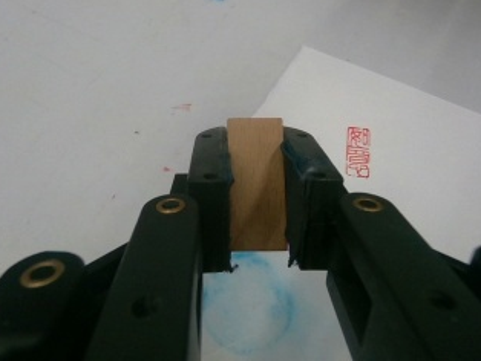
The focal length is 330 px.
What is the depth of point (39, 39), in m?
0.235
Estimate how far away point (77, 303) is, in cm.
5.8
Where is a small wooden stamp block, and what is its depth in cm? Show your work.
Pixel: (256, 182)
Edges: (255, 117), (258, 249)
Span in the image = √((258 - 255)² + (249 - 117)²) = 132 px
Physical span ≈ 3.9 cm
Distance = focal length · physical span / span in the image = 330 · 3.9 / 132 = 9.8 cm
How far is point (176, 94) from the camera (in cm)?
21.2
